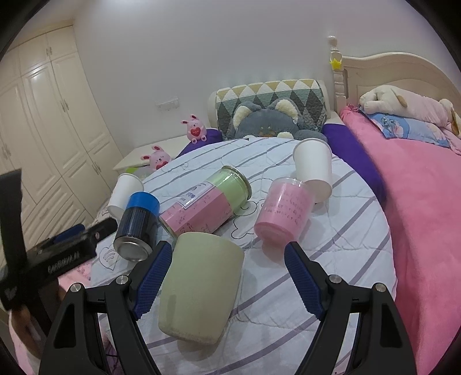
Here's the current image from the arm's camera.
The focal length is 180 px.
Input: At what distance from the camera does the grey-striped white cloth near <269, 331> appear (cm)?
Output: 13.9 cm or so.
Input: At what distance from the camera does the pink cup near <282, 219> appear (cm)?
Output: 18.5 cm or so.
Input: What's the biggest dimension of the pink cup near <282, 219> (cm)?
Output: Probably 8.6 cm.
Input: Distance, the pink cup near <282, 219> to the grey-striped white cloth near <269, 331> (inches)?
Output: Estimated: 4.8 in.
